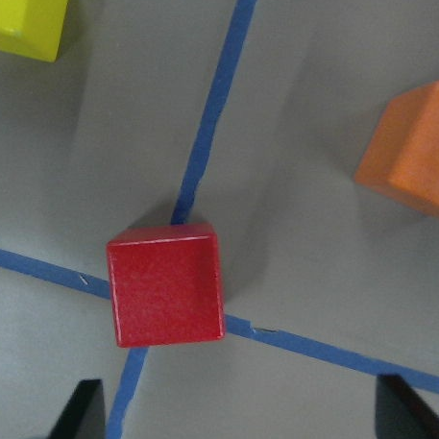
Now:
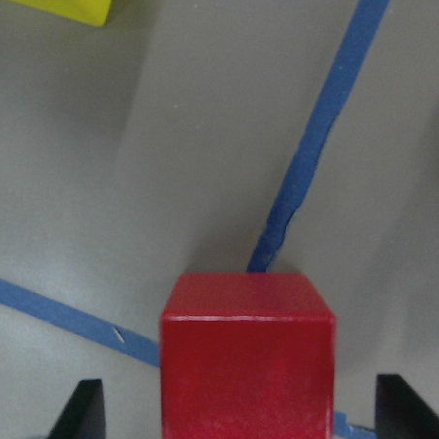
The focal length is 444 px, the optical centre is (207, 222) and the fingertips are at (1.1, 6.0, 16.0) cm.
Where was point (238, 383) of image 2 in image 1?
[160, 283]
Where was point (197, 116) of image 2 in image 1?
[126, 119]
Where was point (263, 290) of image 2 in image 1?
[178, 230]
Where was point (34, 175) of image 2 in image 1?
[12, 169]
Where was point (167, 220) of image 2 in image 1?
[111, 194]
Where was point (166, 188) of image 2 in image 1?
[109, 171]
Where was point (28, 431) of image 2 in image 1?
[19, 360]
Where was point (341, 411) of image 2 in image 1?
[246, 319]
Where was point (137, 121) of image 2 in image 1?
[84, 126]
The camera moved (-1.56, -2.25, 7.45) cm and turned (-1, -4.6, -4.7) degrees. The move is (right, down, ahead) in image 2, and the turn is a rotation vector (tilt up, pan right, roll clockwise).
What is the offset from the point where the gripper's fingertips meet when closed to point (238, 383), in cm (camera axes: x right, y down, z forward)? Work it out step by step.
Same point in image 1: (160, 283)
Lens distortion: small
With the camera's turn undone = (160, 283) rotated by (1, 4.6, 4.7) degrees = (191, 272)
Disparity in y = 272 − 383 = -111 px
Pixels from centre = 272 − 222 = 50 px
Depth = (focal length × move down − pixels from centre × move ahead) / disparity = (444 × (-2.25) − 50 × 7.45) / (-111) = (-999 − 372.5) / (-111) = -1371.5 / (-111) = 12.4 cm
Right of the camera = (x − centre x) × depth / focal length = (238 − 207) × 12.4 / 444 = 0.9 cm
Down from the camera = (y − centre y) × depth / focal length = (383 − 222) × 12.4 / 444 = 4.5 cm
Offset = (right, down, depth) − fingertips = (0.9, 4.5, 12.4) − (1.1, 6.0, 16.0) = (-0.2, -1.5, -3.6) cm
Between the fingers? no
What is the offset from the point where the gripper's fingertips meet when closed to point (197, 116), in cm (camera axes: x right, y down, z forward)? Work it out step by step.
Same point in image 1: (126, 119)
Lens distortion: small
With the camera's turn undone = (126, 119) rotated by (1, 4.6, 4.7) degrees = (171, 107)
Disparity in x = 171 − 197 = -26 px
Pixels from centre = 171 − 207 = -36 px
Depth = (focal length × move right − pixels from centre × move ahead) / disparity = (444 × (-1.56) − (-36) × 7.45) / (-26) = (-692.64 − (-268.2)) / (-26) = -424.44 / (-26) = 16.3 cm
Right of the camera = (x − centre x) × depth / focal length = (197 − 207) × 16.3 / 444 = -0.4 cm
Down from the camera = (y − centre y) × depth / focal length = (116 − 222) × 16.3 / 444 = -3.9 cm
Offset = (right, down, depth) − fingertips = (-0.4, -3.9, 16.3) − (1.1, 6.0, 16.0) = (-1.5, -9.9, 0.3) cm
Between the fingers? no
